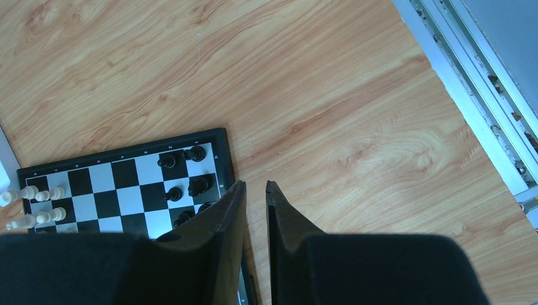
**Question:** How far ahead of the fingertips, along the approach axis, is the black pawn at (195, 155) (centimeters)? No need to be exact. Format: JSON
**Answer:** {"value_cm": 10}

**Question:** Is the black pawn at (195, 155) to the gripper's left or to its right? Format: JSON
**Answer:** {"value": "left"}

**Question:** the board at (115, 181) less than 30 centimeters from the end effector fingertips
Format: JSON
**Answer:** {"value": true}

